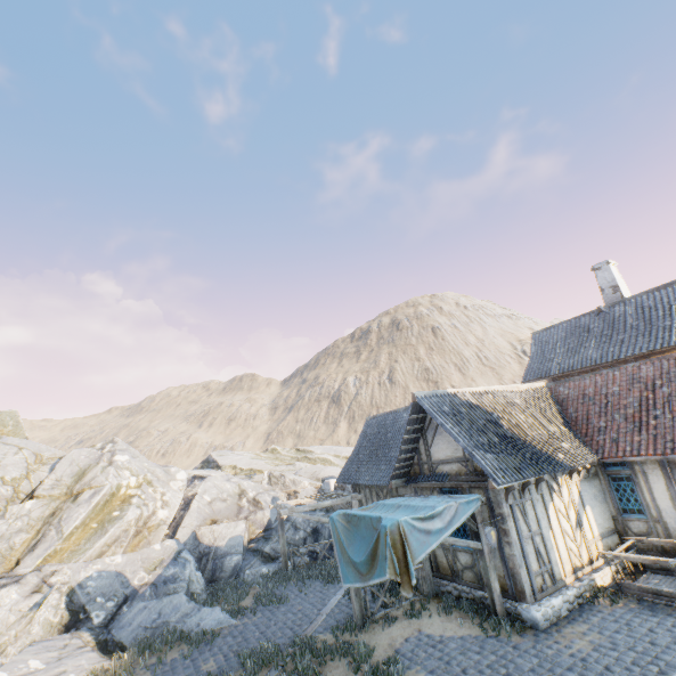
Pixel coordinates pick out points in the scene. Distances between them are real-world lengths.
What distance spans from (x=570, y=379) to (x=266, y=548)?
16340mm

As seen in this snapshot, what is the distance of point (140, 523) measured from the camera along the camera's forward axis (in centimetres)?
1783

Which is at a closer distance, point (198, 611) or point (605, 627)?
point (605, 627)

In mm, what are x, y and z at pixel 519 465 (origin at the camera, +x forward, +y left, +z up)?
(10745, -5334, -3764)

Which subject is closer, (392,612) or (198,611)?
(392,612)

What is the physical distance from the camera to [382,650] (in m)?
9.37

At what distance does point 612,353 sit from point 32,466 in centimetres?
3043

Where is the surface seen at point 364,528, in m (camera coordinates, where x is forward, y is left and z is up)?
(10.24, -0.74, -5.32)

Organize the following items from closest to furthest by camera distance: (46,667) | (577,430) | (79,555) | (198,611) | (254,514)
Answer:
(46,667) → (198,611) → (577,430) → (79,555) → (254,514)

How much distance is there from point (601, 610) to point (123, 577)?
53.4 ft

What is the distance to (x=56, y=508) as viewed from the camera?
17.2m

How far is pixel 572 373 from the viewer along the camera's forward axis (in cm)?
1863

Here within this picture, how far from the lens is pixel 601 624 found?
29.5 ft

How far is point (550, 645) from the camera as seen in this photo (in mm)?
8460

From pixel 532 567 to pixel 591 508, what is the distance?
3.66m

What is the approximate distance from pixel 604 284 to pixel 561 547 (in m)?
14.6

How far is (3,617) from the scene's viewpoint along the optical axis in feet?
41.8

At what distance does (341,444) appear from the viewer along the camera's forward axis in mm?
70388

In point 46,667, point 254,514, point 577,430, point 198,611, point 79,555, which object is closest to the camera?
point 46,667

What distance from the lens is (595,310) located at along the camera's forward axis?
19587 mm

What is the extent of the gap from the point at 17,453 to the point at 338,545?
19647 mm

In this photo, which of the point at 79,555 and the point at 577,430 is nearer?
the point at 577,430

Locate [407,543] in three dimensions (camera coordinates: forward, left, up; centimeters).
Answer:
(899, -171, -504)
